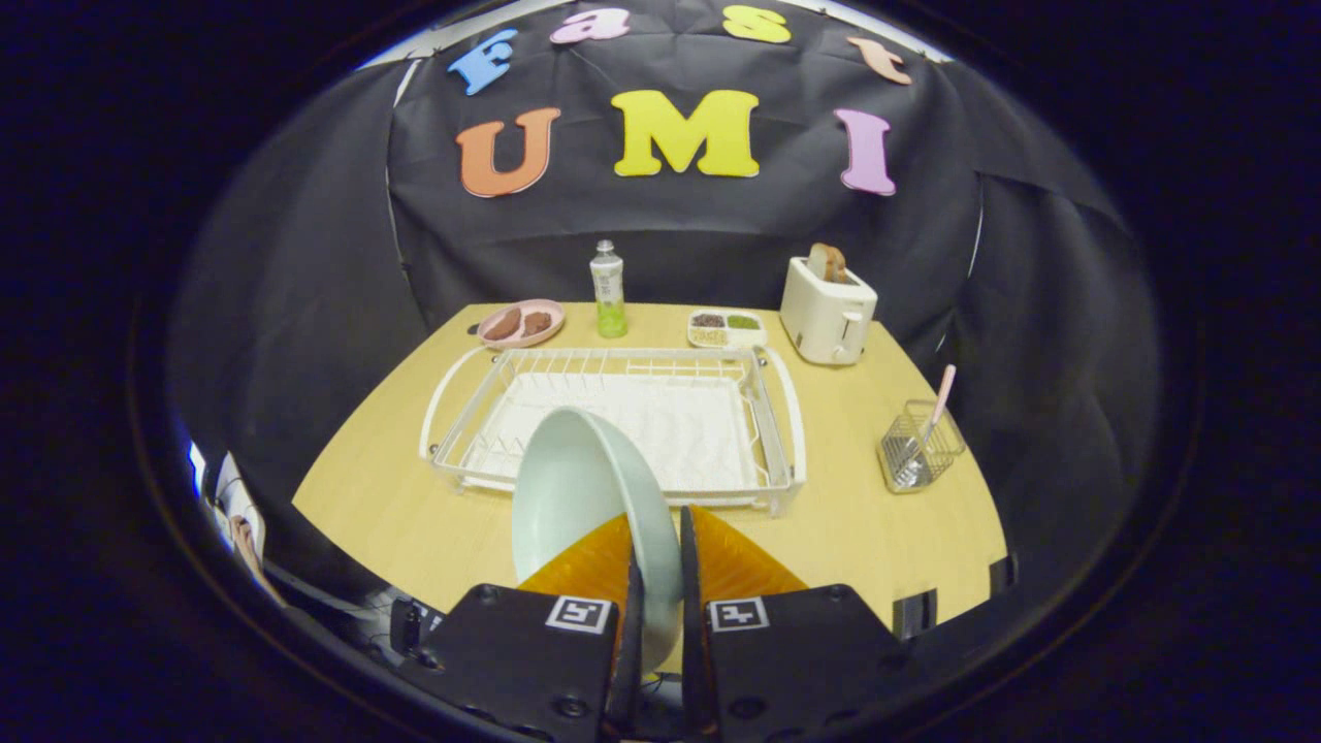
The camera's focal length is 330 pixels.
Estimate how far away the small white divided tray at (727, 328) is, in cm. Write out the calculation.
Physical size ≈ 17.1 cm
Opposite edges: (687, 328), (763, 328)
Size in pixels = 763 − 687 = 76 px
Depth = focal length × physical size ÷ size in pixels = 330 × 17.1 ÷ 76 = 74.3 cm
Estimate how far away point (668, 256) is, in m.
0.83
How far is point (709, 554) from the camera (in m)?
0.10
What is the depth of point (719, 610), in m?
0.06
